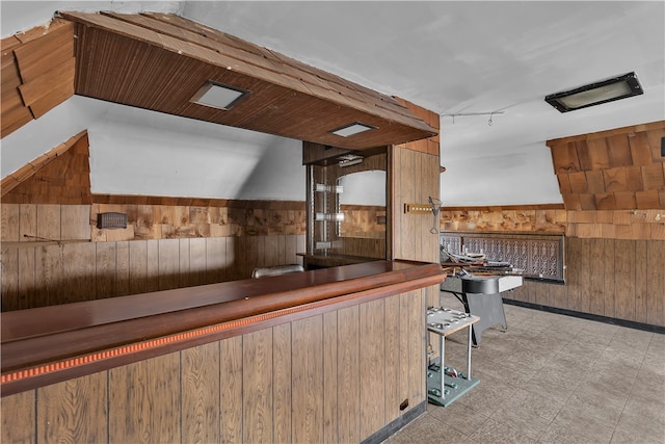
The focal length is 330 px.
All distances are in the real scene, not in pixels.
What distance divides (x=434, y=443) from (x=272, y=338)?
4.23 ft

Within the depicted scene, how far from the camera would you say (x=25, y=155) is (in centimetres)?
170

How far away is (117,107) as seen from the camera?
2.09 metres

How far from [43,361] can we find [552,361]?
3705mm

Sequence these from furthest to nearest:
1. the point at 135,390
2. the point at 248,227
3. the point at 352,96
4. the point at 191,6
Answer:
the point at 248,227, the point at 352,96, the point at 191,6, the point at 135,390

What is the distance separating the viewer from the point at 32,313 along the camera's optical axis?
3.56ft

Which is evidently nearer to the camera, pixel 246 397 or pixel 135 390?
pixel 135 390

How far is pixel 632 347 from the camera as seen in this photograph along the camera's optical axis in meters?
3.44

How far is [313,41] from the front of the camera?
1.73 meters

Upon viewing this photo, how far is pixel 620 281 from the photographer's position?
4.18 metres

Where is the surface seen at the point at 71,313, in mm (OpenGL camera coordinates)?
(-863, -302, -1103)

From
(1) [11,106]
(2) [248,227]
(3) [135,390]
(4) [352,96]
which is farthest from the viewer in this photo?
(2) [248,227]

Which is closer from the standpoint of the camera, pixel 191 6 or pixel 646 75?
pixel 191 6

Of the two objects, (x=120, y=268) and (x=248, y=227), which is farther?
(x=248, y=227)

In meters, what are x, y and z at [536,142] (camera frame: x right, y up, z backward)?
(2.44, 0.94, -3.99)

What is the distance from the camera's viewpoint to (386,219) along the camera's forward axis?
269cm

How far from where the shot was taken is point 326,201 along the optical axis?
10.8ft

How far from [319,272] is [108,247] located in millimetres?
1981

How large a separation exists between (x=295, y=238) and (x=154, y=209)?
170 centimetres

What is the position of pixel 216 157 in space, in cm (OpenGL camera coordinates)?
(-100, 56, -289)

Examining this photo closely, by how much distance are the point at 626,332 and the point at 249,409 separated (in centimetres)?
454

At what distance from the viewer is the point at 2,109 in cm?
92

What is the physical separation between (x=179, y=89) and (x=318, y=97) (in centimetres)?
57
